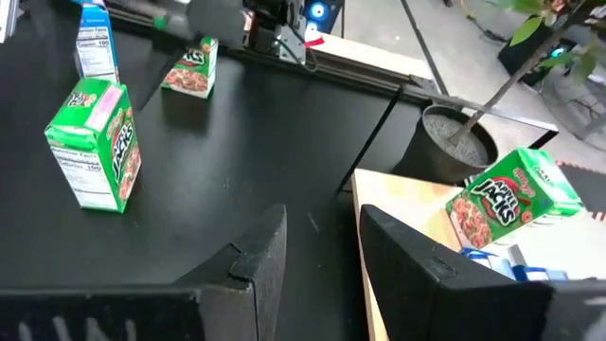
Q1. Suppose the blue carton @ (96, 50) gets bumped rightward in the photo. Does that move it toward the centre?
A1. yes

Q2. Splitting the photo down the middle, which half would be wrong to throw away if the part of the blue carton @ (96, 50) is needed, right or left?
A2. left

